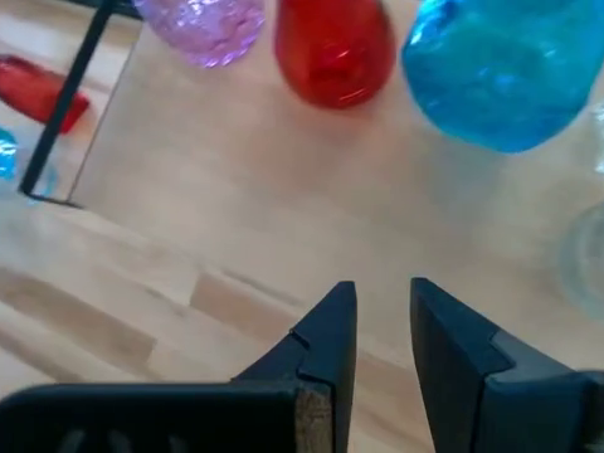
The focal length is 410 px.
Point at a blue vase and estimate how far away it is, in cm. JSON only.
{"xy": [505, 57], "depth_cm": 13.5}
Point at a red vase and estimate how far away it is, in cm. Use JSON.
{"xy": [22, 82], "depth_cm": 41.8}
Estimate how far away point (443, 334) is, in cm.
7.6
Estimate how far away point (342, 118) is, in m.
0.247
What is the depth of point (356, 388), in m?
0.367
